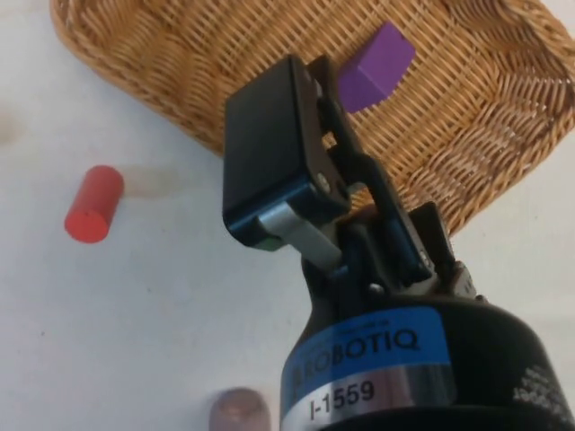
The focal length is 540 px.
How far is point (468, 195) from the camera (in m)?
0.386
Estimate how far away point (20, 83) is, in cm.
37.2
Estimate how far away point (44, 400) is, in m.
0.568
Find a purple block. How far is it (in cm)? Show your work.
Location: (370, 76)
Opposite edges: (357, 55), (391, 90)
Span in pixels = √((391 − 357)² + (90 − 55)²) = 49 px
Actual span ≈ 3.1 cm
Depth = focal length × actual span / span in pixels = 540 × 3.1 / 49 = 34.2 cm
